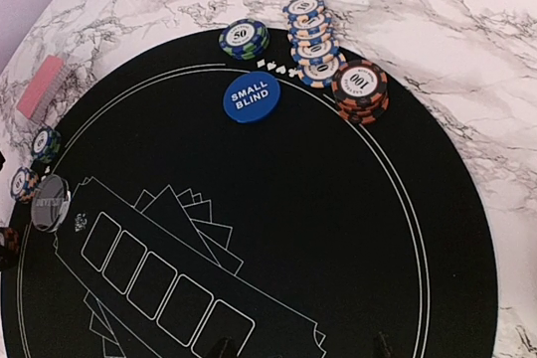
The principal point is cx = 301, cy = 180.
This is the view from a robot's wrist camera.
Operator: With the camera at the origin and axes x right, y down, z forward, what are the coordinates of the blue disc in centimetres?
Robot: -4.0, -6.6, 26.9
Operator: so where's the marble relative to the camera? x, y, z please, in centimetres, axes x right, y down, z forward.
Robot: 17.8, -9.9, 23.5
